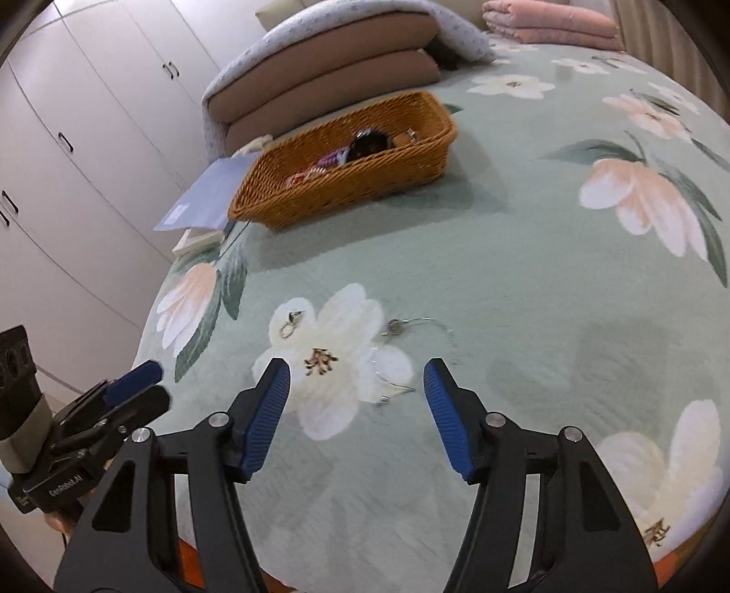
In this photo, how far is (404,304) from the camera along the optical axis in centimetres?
22.4

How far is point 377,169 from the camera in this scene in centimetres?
26.2

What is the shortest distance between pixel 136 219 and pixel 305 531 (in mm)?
1344

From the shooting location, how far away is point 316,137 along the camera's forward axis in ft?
1.293

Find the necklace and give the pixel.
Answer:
(413, 340)

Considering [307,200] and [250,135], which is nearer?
[307,200]

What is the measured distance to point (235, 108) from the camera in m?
0.596

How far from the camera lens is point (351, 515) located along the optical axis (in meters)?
0.145

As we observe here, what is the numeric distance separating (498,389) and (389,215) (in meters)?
0.202

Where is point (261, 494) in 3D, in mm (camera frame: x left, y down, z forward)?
(75, 162, 174)

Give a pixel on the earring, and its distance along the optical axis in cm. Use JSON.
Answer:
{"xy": [290, 324], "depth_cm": 25.9}

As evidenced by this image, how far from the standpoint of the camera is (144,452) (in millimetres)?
54

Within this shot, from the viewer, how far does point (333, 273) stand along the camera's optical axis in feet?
0.902

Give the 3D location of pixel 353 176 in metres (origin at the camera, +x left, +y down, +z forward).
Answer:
(0.002, -0.119, 0.273)

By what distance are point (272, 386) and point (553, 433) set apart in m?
0.163

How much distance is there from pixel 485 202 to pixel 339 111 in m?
0.539

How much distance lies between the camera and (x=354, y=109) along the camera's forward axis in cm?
57.4

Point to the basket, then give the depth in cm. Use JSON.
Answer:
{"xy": [347, 183], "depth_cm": 28.5}

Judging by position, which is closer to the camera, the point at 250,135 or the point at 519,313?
the point at 519,313

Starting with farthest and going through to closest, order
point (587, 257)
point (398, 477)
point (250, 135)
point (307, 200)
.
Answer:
1. point (250, 135)
2. point (307, 200)
3. point (587, 257)
4. point (398, 477)
